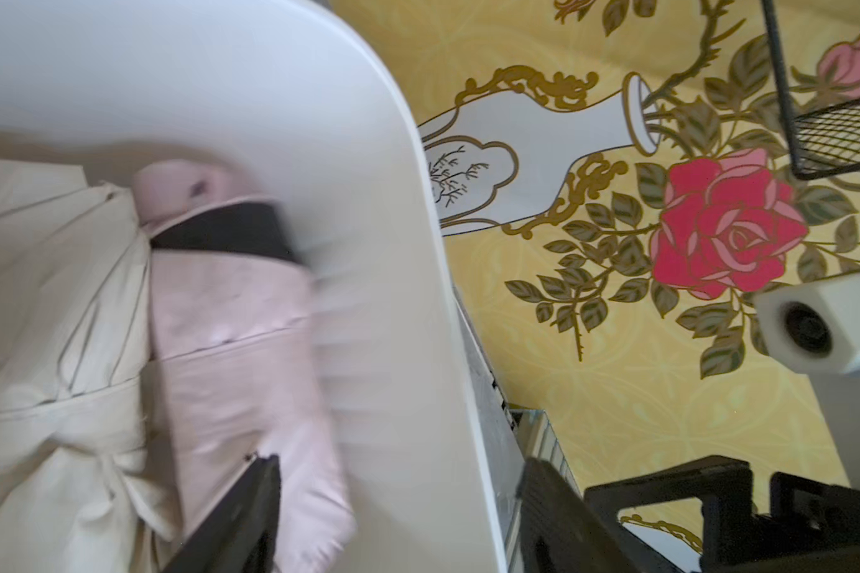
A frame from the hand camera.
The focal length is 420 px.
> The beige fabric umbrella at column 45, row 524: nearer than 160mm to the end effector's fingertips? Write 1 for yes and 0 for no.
1
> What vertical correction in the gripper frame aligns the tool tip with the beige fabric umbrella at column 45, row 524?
31mm down
